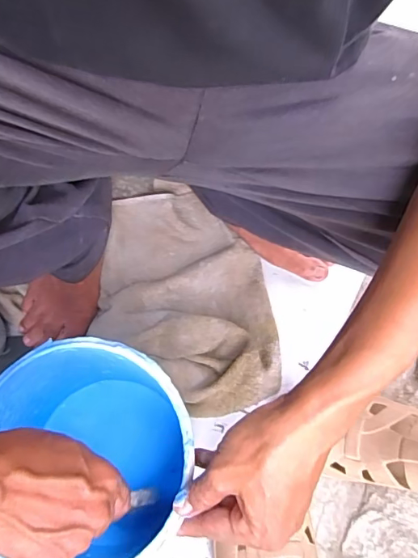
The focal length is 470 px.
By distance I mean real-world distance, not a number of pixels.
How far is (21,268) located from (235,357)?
0.848 ft

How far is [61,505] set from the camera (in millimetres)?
294

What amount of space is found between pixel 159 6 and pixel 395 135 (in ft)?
0.630

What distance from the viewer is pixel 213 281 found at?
1.925 ft

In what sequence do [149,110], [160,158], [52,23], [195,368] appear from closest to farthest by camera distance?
[52,23] → [149,110] → [160,158] → [195,368]

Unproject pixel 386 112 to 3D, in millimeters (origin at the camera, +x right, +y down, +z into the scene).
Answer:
(124, -117, 345)

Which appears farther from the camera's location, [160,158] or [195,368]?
[195,368]

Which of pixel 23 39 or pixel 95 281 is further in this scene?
pixel 95 281

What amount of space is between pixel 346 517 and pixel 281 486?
0.281 m

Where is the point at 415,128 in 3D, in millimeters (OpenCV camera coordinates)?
(144, -105, 345)

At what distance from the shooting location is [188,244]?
587mm

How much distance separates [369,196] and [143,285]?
27.9 cm

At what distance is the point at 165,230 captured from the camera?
57.7 cm

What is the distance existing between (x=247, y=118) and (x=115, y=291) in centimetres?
27.8

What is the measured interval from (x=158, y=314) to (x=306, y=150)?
27.6 centimetres

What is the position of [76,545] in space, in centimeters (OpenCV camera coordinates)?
(-8.5, 17.0, 29.3)

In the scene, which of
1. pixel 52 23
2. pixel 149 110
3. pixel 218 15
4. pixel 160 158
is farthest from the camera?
pixel 160 158

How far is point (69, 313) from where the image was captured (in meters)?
0.538

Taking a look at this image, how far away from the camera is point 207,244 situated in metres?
0.598

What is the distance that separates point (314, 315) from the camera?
1.936 ft

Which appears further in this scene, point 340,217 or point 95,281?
point 95,281

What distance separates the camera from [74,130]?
318 mm

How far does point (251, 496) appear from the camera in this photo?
11.62 inches
